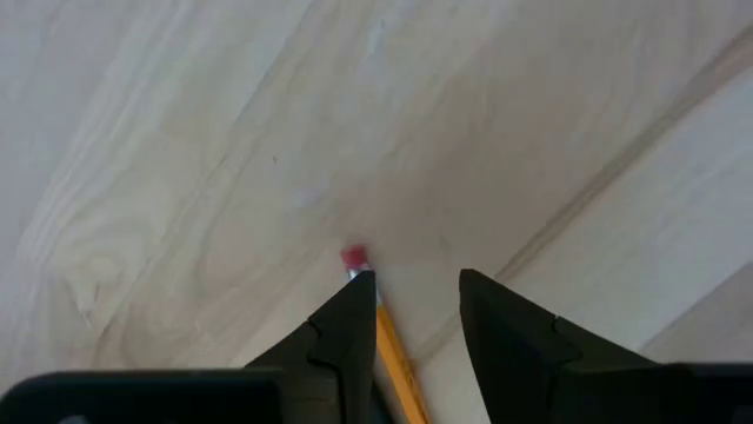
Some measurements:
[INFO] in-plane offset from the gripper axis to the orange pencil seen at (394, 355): 0.2in to the left; 1.3in down
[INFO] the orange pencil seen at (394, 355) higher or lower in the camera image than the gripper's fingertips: lower
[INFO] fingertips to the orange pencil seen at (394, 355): 1.3in
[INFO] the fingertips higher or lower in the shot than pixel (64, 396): higher
